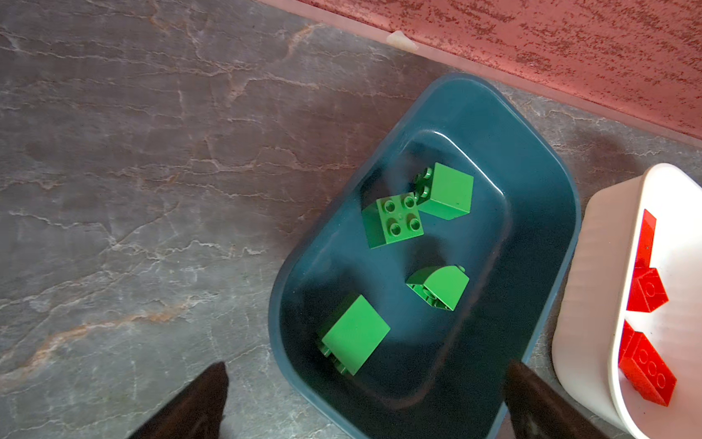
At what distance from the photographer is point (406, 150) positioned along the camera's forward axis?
0.258m

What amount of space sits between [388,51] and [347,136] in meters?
0.101

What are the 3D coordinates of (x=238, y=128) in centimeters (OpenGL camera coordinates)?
(-8.9, 6.8, -22.9)

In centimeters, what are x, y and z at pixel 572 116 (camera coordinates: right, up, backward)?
(27.6, 11.9, -33.3)

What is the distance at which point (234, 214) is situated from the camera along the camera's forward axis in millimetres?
217

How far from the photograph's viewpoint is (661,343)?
0.298 m

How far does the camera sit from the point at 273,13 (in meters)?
0.254

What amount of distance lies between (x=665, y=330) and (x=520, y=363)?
14.91 inches

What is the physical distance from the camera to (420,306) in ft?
0.783

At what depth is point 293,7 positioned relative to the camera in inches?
10.34

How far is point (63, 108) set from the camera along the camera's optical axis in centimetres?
20.2

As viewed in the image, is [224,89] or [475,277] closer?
[224,89]

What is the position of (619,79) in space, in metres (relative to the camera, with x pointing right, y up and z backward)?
(0.335, 0.163, -0.331)

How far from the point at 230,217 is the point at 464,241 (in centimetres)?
20.3

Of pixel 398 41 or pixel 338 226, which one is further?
pixel 398 41

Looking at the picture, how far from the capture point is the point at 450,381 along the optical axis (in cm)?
21.7

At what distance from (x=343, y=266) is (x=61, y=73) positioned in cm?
23.6

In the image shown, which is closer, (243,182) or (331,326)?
(331,326)

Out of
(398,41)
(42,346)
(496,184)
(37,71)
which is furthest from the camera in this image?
(398,41)

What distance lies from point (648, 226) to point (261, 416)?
16.20 inches

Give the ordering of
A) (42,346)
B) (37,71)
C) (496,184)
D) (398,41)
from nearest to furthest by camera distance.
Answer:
(42,346), (37,71), (496,184), (398,41)

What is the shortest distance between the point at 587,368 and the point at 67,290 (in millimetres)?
383

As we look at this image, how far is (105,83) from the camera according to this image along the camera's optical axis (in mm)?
211
